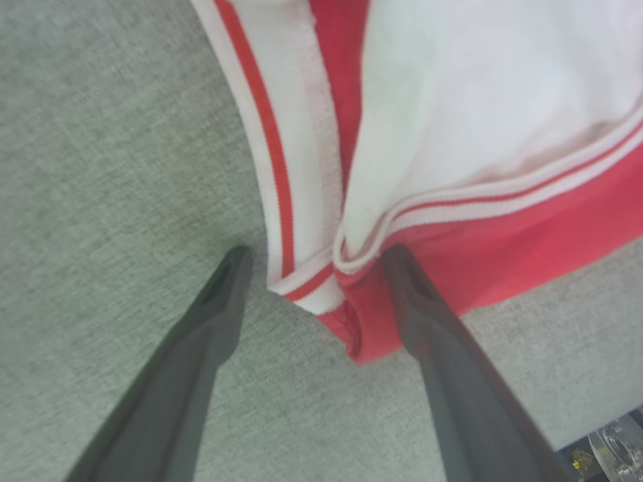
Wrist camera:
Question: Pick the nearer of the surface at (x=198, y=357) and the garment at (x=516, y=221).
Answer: Going with the surface at (x=198, y=357).

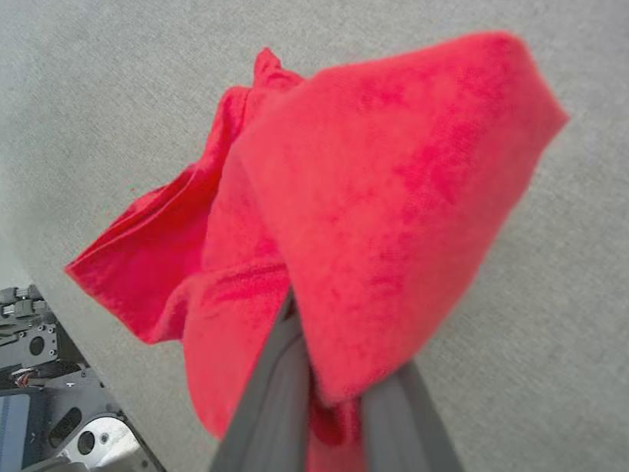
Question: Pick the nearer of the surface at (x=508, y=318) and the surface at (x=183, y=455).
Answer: Going with the surface at (x=508, y=318).

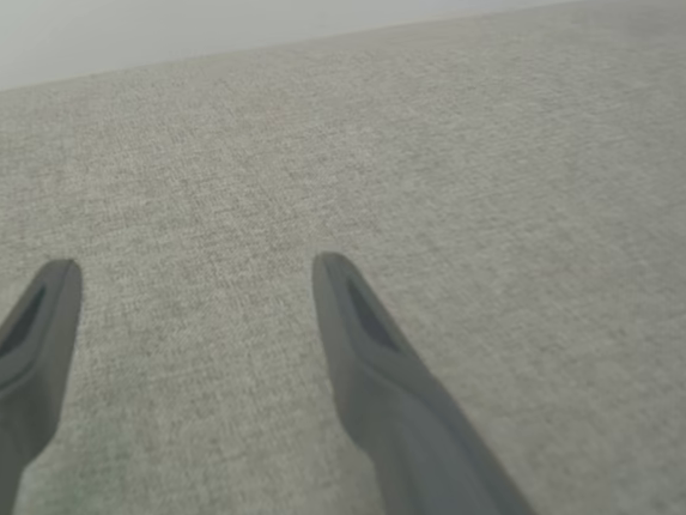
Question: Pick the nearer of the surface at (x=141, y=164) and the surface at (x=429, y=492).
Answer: Going with the surface at (x=429, y=492).

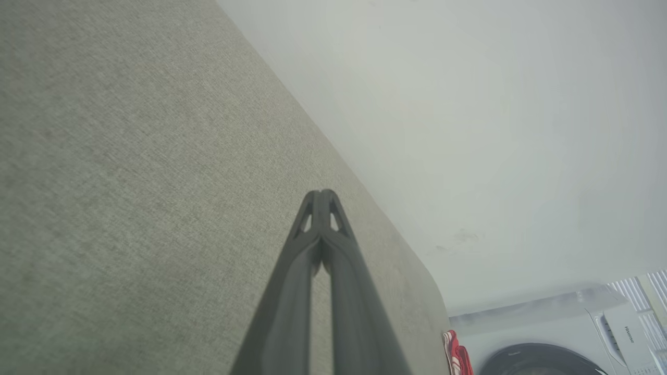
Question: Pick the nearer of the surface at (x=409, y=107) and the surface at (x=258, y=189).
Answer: Going with the surface at (x=258, y=189).

